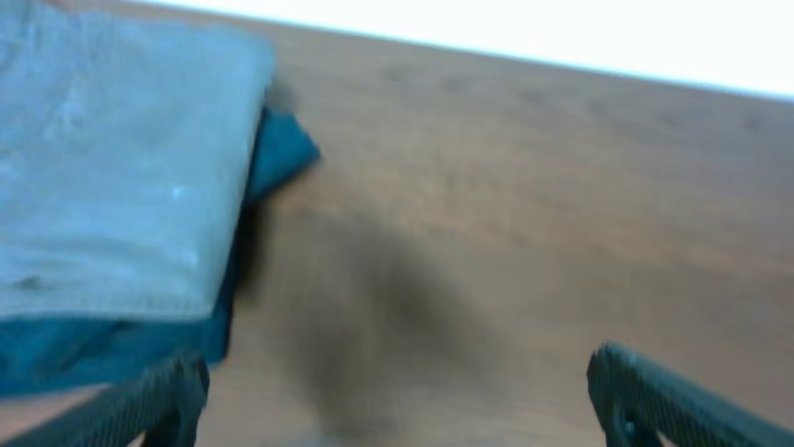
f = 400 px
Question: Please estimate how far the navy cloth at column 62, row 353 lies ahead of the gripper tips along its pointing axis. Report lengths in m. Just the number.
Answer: 0.122

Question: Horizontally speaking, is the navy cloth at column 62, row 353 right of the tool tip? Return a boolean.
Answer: False

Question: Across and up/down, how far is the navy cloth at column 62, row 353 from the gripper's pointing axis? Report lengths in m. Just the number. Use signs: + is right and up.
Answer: [-0.216, -0.115]

